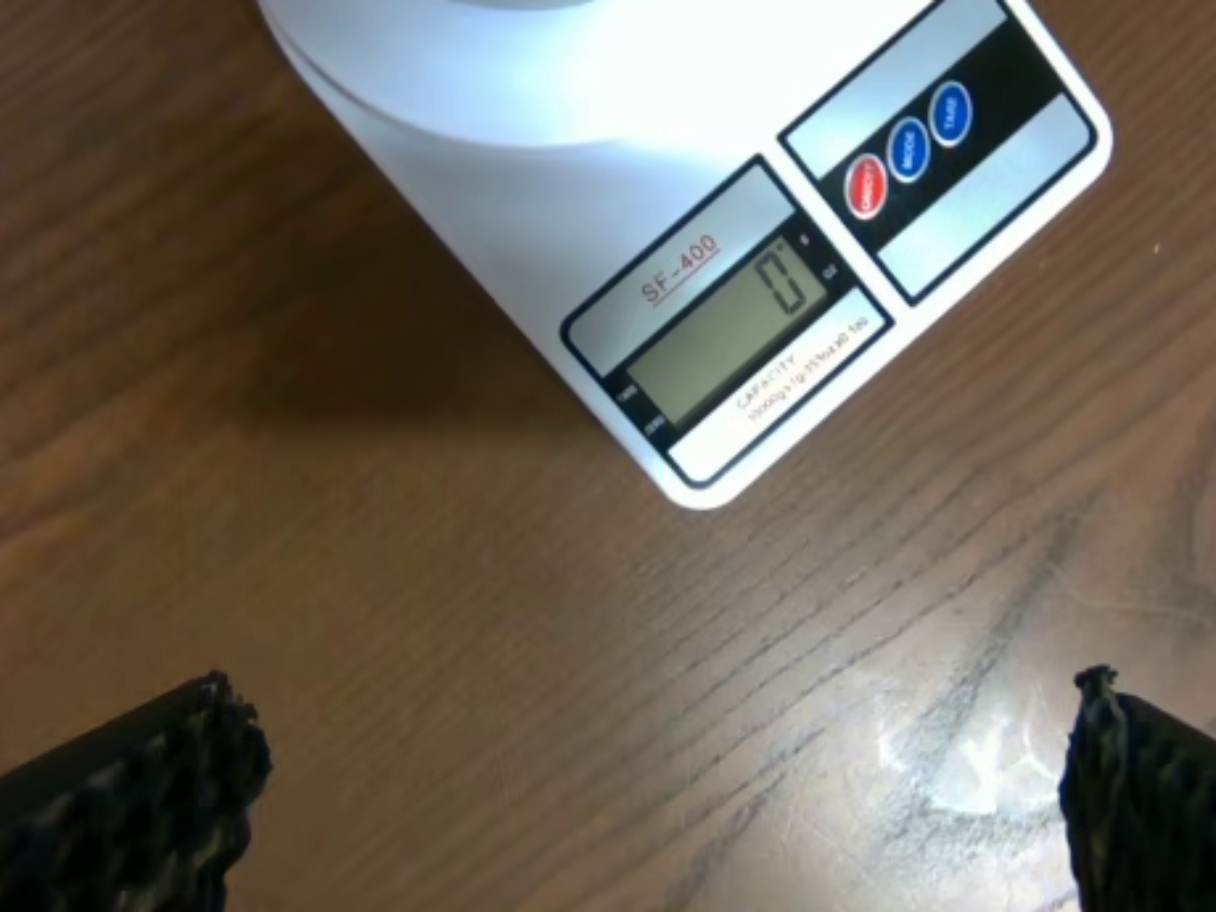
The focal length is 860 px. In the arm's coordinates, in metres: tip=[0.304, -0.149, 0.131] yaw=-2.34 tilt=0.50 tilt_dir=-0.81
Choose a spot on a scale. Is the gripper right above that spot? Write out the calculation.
Scale: at (730, 154)
Going straight down, the gripper lands at: (655, 582)
Offset right in the picture ≈ 0.018 m
Offset up in the picture ≈ 0.109 m
Picture right, in the arm's axes = (cos(yaw), sin(yaw)) = (cos(-2.34), sin(-2.34)) = (-0.696, -0.718)
Picture up, in the arm's axes = (-sin(yaw), cos(yaw)) = (0.718, -0.696)
Move = offset right · picture right + offset up · picture up = 0.018 · (-0.696, -0.718) + 0.109 · (0.718, -0.696) = (0.066, -0.089) m
Goal = tip + move = (0.304, -0.149) + (0.066, -0.089) = (0.370, -0.238) m
Length of the move = √(0.066² + (-0.089)²) = 0.111 m
Lined up (within 0.02 m)? 0.111 ≥ 0.02, so no
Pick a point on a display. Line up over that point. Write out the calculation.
Display: at (765, 300)
Going straight down, the gripper lands at: (655, 582)
Offset right in the picture ≈ 0.027 m
Offset up in the picture ≈ 0.074 m
Picture right, in the arm's axes = (cos(yaw), sin(yaw)) = (cos(-2.34), sin(-2.34)) = (-0.696, -0.718)
Picture up, in the arm's axes = (-sin(yaw), cos(yaw)) = (0.718, -0.696)
Move = offset right · picture right + offset up · picture up = 0.027 · (-0.696, -0.718) + 0.074 · (0.718, -0.696) = (0.034, -0.071) m
Goal = tip + move = (0.304, -0.149) + (0.034, -0.071) = (0.338, -0.220) m
Length of the move = √(0.034² + (-0.071)²) = 0.079 m
Lined up before moving (within 0.02 m)? 0.079 ≥ 0.02, so no
